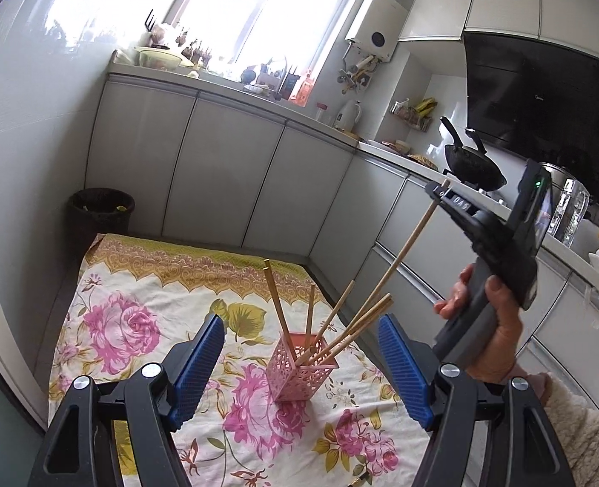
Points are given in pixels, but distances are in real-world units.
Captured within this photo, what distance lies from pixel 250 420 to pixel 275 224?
3.452ft

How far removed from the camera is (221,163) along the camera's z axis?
104.0 cm

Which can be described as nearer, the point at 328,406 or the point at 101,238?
the point at 328,406

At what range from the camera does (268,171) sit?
114.8 centimetres

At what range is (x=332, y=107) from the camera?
5.303ft

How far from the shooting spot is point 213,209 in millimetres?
1128

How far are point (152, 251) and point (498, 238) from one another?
65.5 centimetres

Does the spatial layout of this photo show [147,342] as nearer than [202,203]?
Yes

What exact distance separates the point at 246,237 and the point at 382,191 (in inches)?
26.66

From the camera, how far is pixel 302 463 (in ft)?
0.91

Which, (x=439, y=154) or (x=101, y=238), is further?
(x=439, y=154)

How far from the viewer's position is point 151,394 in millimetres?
64

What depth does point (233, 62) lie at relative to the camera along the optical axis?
132.3 centimetres

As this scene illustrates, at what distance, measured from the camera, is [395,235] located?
3.289ft

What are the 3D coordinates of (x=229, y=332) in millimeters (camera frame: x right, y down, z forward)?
(-134, 170, 470)

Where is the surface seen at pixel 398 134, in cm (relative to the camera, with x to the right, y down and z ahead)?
(65.9, -73.7, 157.4)

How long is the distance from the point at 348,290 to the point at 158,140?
91.4cm

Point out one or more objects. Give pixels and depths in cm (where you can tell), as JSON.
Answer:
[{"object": "black wok", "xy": [474, 166], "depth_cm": 87.9}, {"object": "dark bin", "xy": [101, 211]}, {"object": "pink perforated holder", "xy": [301, 371], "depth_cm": 34.1}]
